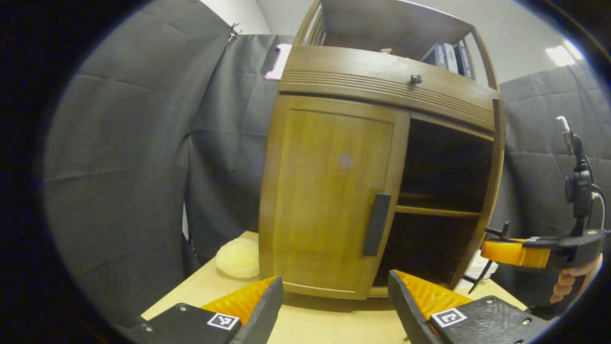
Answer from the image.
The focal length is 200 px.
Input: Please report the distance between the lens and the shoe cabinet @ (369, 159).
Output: Approx. 376 mm
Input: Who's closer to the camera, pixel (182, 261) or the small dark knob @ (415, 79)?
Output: The small dark knob @ (415, 79)
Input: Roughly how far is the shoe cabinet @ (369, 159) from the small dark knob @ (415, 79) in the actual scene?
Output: Approx. 236 mm
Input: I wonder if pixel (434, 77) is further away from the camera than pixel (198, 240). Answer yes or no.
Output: No
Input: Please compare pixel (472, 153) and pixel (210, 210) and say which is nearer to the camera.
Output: Pixel (472, 153)
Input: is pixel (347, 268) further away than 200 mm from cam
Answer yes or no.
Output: Yes
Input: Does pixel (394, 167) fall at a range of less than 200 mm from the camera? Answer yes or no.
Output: No
